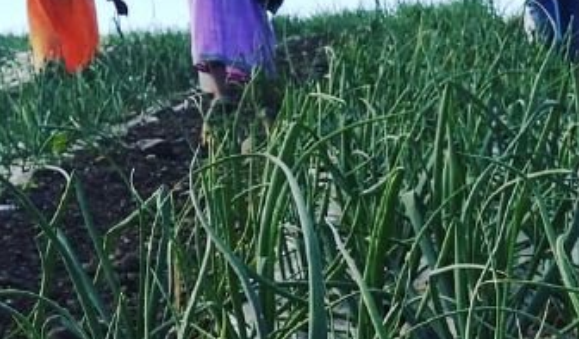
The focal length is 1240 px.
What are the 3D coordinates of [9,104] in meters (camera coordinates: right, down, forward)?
(-0.99, -0.23, 4.53)

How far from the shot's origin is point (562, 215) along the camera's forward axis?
6.33ft

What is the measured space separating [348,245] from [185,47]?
5463 millimetres

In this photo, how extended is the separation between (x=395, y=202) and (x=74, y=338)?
0.80 meters

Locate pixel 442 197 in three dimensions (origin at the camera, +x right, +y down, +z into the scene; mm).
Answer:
(208, 38, 1689)

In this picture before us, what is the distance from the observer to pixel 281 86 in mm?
4852

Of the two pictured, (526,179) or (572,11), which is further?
(572,11)

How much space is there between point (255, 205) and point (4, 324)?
2.88ft

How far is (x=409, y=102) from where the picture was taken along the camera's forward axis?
239cm

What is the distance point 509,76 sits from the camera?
122 inches

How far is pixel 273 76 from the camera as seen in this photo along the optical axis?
5218mm

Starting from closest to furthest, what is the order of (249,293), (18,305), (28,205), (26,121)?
(249,293), (28,205), (18,305), (26,121)

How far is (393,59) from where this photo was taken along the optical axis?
308 cm

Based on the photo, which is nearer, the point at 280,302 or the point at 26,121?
the point at 280,302

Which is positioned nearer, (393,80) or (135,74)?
(393,80)

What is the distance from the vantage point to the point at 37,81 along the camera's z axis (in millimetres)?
4771

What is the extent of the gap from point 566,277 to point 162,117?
4324 millimetres

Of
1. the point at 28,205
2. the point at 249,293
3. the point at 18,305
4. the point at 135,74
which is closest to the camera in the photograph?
the point at 249,293

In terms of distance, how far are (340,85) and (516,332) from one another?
889 millimetres

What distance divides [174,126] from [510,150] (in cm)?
347

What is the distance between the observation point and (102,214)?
362cm

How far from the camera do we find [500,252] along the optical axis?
1560mm

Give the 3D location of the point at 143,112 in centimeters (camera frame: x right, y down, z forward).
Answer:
(-60, -23, 524)
